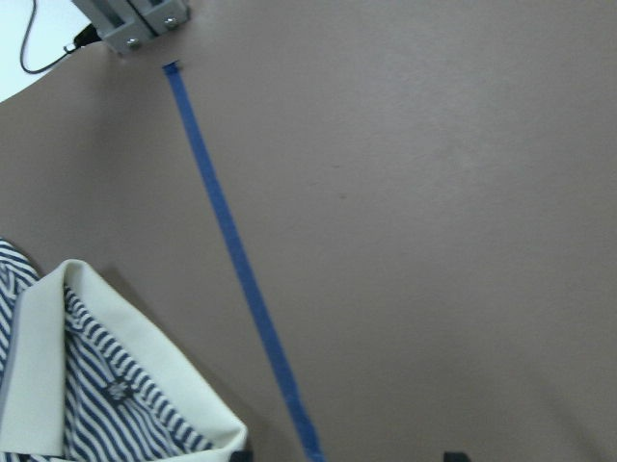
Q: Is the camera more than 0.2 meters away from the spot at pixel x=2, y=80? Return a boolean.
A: true
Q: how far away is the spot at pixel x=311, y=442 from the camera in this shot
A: 0.232 meters
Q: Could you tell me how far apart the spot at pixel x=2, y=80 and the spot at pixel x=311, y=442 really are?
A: 0.565 meters
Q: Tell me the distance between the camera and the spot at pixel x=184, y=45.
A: 0.340 meters
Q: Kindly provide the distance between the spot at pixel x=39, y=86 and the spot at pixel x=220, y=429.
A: 0.313 meters
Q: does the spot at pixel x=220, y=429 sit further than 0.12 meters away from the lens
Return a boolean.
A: true
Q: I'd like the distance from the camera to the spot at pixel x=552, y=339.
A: 0.221 meters
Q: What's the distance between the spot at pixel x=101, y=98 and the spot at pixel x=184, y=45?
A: 0.076 meters
